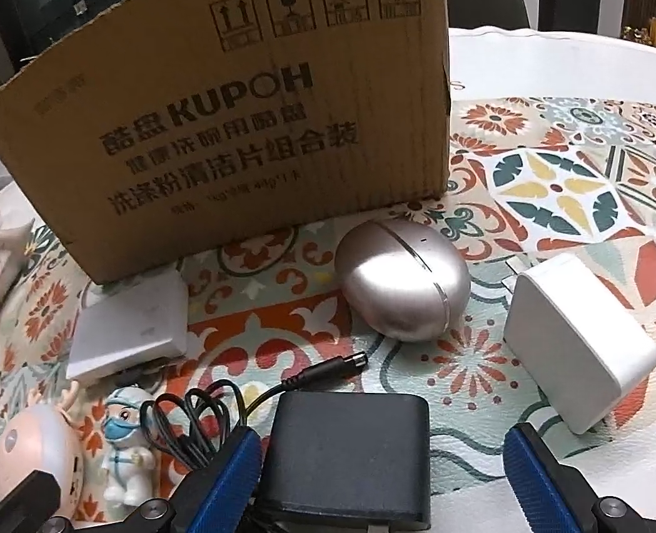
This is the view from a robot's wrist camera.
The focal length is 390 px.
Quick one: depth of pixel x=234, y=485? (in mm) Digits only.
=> 87
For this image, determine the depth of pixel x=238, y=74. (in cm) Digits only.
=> 14.5
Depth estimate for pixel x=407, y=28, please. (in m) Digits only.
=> 0.135
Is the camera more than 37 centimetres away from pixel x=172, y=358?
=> No
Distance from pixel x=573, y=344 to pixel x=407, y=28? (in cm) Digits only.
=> 13.5
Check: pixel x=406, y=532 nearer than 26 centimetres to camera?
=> Yes
